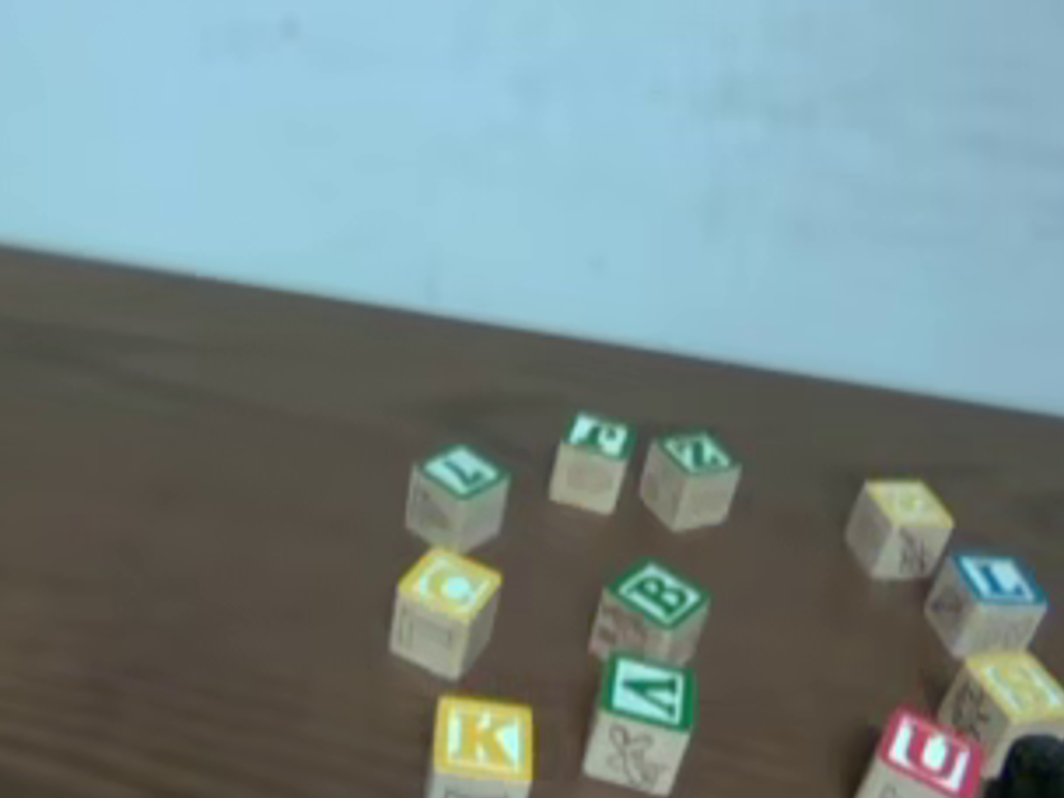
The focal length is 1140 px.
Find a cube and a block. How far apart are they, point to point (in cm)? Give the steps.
Cube: at (922, 782), depth ≈ 35.7 cm
Block: at (484, 729), depth ≈ 35.4 cm
Difference in the image plane ≈ 14.0 cm
Depth difference = 35.7 − 35.4 = 0.3 cm
Distance = √(difference in the image plane² + depth difference²) = √(14.0² + 0.3²) = 14.0 cm
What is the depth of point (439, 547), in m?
0.43
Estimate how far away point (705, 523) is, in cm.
50.6
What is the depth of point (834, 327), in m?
0.63
